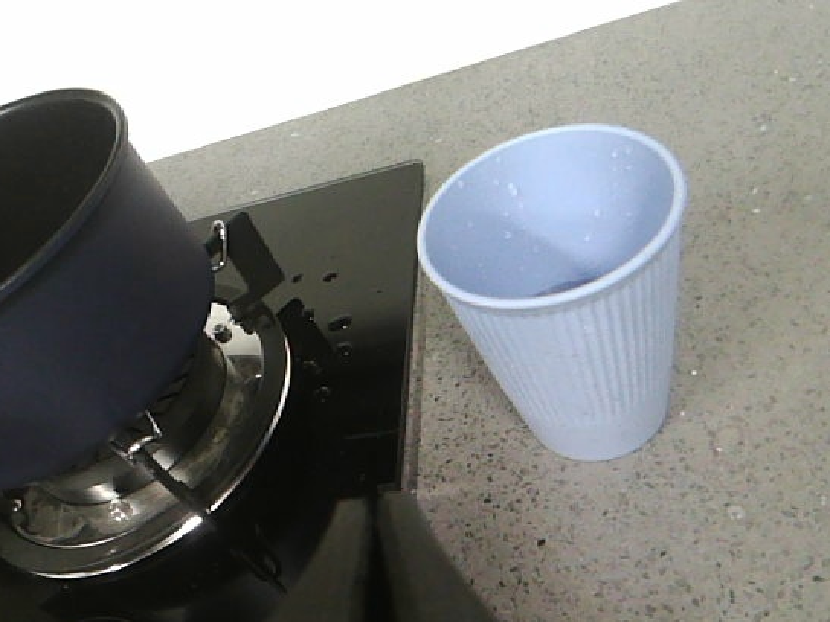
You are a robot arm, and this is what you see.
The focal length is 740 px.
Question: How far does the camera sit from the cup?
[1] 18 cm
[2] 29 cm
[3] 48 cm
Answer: 2

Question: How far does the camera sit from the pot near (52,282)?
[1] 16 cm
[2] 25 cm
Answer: 2

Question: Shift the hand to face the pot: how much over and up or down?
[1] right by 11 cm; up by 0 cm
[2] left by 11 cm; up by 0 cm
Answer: 2

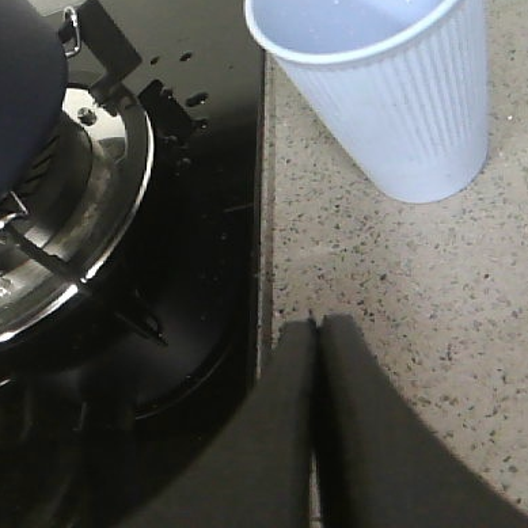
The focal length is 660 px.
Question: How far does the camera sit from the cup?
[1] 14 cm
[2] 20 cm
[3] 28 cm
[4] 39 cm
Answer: 3

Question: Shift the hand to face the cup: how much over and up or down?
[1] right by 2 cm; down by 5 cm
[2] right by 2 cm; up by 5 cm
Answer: 2

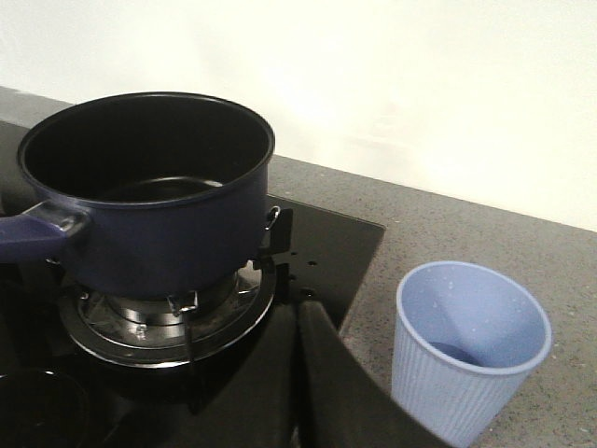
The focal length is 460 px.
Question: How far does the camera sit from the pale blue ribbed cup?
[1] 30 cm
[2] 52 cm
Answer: 1

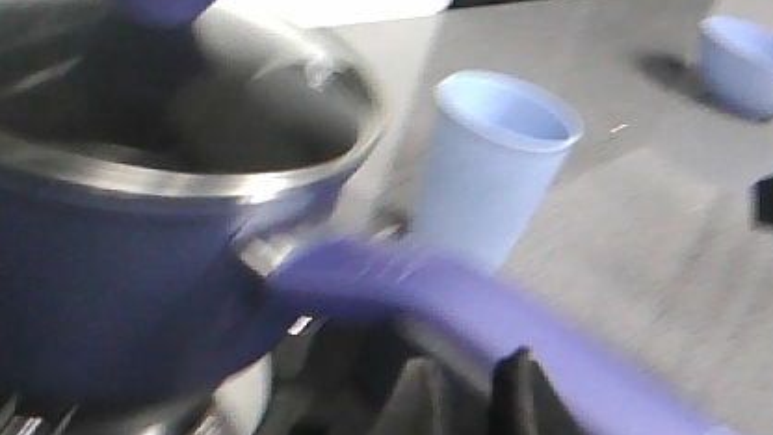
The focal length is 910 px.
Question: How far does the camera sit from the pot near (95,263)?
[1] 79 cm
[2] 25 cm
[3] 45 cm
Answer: 2

